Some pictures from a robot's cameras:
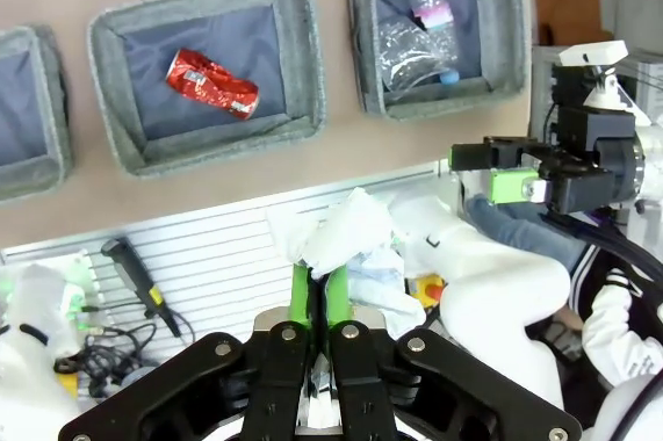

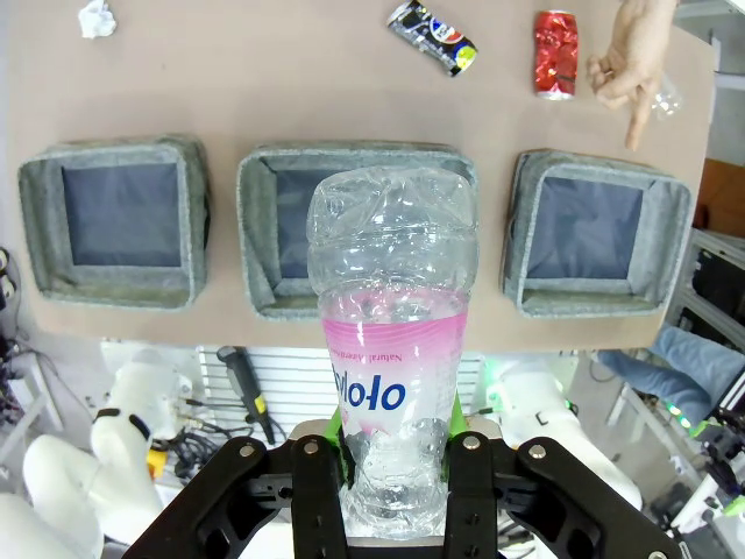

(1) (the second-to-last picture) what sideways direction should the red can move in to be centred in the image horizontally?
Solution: Right
